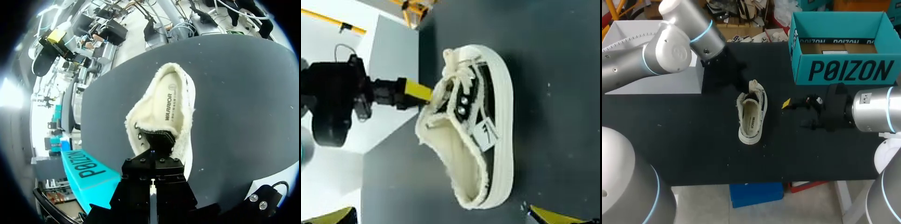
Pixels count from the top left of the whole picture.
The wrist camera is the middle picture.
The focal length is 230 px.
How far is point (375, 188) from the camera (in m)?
0.666
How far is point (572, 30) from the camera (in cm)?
25.8
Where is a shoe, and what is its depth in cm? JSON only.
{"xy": [474, 144], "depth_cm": 27.9}
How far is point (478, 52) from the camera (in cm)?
32.6
